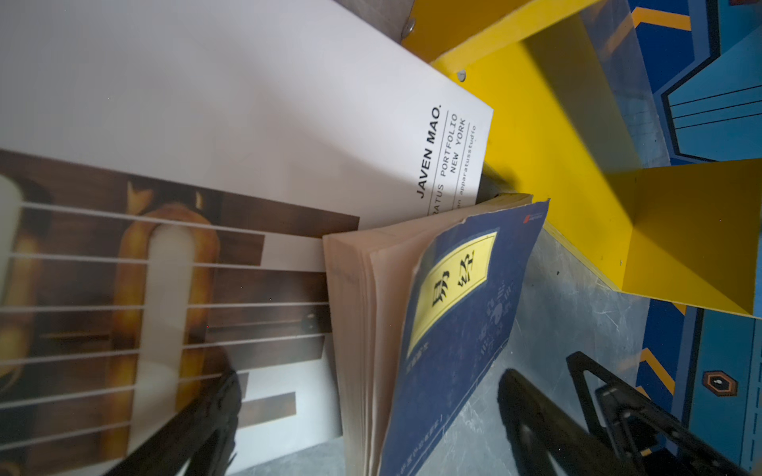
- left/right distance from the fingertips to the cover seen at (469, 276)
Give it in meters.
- It's 0.056 m to the right.
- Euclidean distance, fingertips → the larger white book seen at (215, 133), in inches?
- My estimate: 3.7 in.
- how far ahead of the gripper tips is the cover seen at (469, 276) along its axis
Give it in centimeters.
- Close to 6.0 cm.
